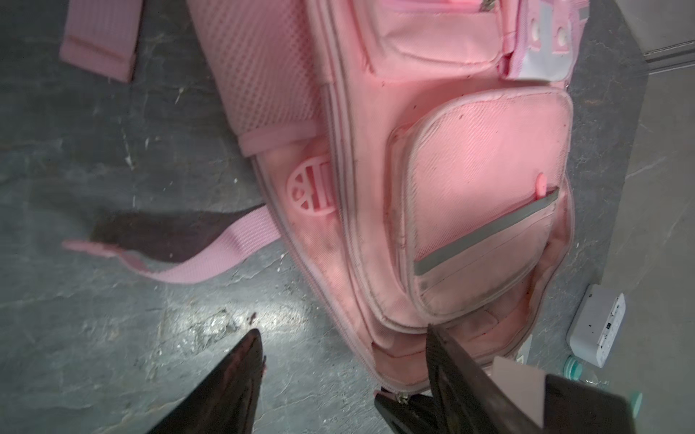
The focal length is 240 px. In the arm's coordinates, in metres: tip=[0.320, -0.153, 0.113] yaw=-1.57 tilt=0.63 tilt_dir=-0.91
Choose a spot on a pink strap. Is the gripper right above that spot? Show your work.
Pink strap: pixel (252, 232)
Where the gripper would land: (280, 270)
Error right in the image ≈ -0.019 m
Error up in the image ≈ 0.029 m
Image right, in the arm's axes = (cos(yaw), sin(yaw)) = (cos(-1.57), sin(-1.57)) = (0.001, -1.000)
Image up, in the arm's axes = (-sin(yaw), cos(yaw)) = (1.000, 0.001)
Move = error right × image right + error up × image up = -0.019 × (0.001, -1.000) + 0.029 × (1.000, 0.001) = (0.029, 0.019) m
Goal = tip + move = (0.320, -0.153) + (0.029, 0.019) = (0.349, -0.134) m
Distance to move = √(0.029² + 0.019²) = 0.035 m
Lined up (within 0.02 m)? 0.035 ≥ 0.02, so no
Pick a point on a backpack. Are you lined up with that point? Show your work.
Backpack: pixel (399, 107)
Where the gripper would land: (280, 270)
Error right in the image ≈ 0.055 m
Error up in the image ≈ 0.101 m
Image right, in the arm's axes = (cos(yaw), sin(yaw)) = (cos(-1.57), sin(-1.57)) = (0.001, -1.000)
Image up, in the arm's axes = (-sin(yaw), cos(yaw)) = (1.000, 0.001)
Move = error right × image right + error up × image up = 0.055 × (0.001, -1.000) + 0.101 × (1.000, 0.001) = (0.101, -0.055) m
Goal = tip + move = (0.320, -0.153) + (0.101, -0.055) = (0.421, -0.208) m
Distance to move = √(0.101² + (-0.055)²) = 0.115 m
Lined up (within 0.02 m)? 0.115 ≥ 0.02, so no
